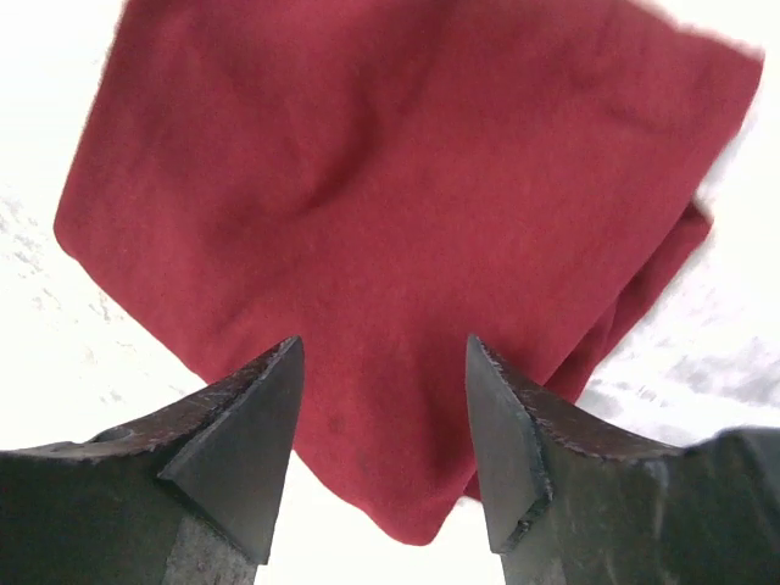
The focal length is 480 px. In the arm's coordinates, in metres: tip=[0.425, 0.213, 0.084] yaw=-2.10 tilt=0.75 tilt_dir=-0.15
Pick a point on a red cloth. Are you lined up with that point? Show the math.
Red cloth: pixel (380, 179)
Spot straight below the gripper: (424, 316)
Offset right in the image ≈ -0.018 m
Offset up in the image ≈ 0.053 m
Image right, in the arm's axes = (cos(yaw), sin(yaw)) = (cos(-2.10), sin(-2.10)) = (-0.505, -0.863)
Image up, in the arm's axes = (-sin(yaw), cos(yaw)) = (0.863, -0.505)
Move = offset right × image right + offset up × image up = -0.018 × (-0.505, -0.863) + 0.053 × (0.863, -0.505) = (0.055, -0.011) m
Target = tip + move = (0.425, 0.213) + (0.055, -0.011) = (0.480, 0.202) m
Length of the move = √(0.055² + (-0.011)²) = 0.056 m
Lined up (within 0.02 m)? 0.056 ≥ 0.02, so no
